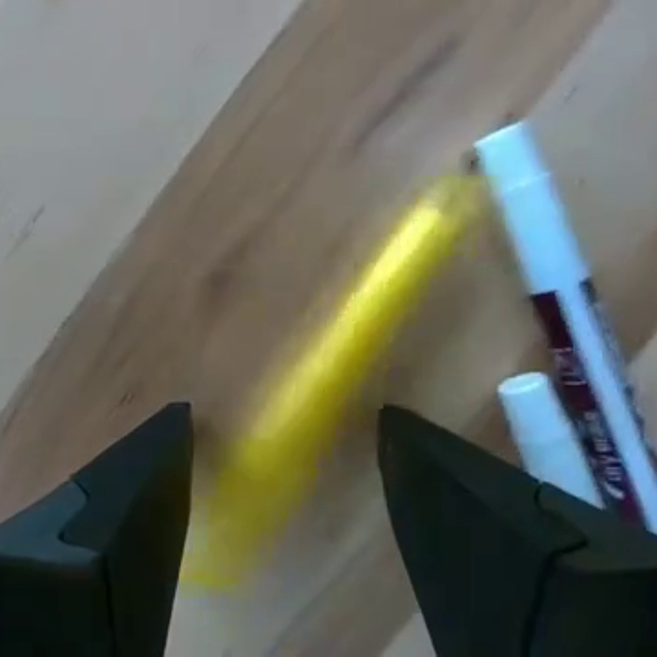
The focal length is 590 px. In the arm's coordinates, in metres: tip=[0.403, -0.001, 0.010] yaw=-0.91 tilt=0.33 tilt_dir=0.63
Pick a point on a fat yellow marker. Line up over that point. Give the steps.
Fat yellow marker: at (267, 473)
Where the gripper would land: (296, 438)
Error right in the image ≈ -0.006 m
Error up in the image ≈ -0.007 m
Image right, in the arm's axes = (cos(yaw), sin(yaw)) = (cos(-0.91), sin(-0.91)) = (0.614, -0.790)
Image up, in the arm's axes = (-sin(yaw), cos(yaw)) = (0.790, 0.614)
Move = error right * image right + error up * image up = -0.006 * (0.614, -0.790) + (-0.007) * (0.790, 0.614) = (-0.009, 0.000) m
Goal = tip + move = (0.403, -0.001) + (-0.009, 0.000) = (0.394, -0.001) m
Distance to move = sqrt((-0.009)^2 + 0.000^2) = 0.009 m
Lined up before moving (within 0.02 m)? 0.009 < 0.02, so yes
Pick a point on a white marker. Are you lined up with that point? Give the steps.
White marker: at (595, 391)
Where the gripper would land: (296, 438)
Error right in the image ≈ 0.051 m
Error up in the image ≈ 0.009 m
Image right, in the arm's axes = (cos(yaw), sin(yaw)) = (cos(-0.91), sin(-0.91)) = (0.614, -0.790)
Image up, in the arm's axes = (-sin(yaw), cos(yaw)) = (0.790, 0.614)
Move = error right * image right + error up * image up = 0.051 * (0.614, -0.790) + 0.009 * (0.790, 0.614) = (0.038, -0.035) m
Goal = tip + move = (0.403, -0.001) + (0.038, -0.035) = (0.441, -0.036) m
Distance to move = sqrt(0.038^2 + (-0.035)^2) = 0.052 m
Lined up (within 0.02 m)? 0.052 >= 0.02, so no
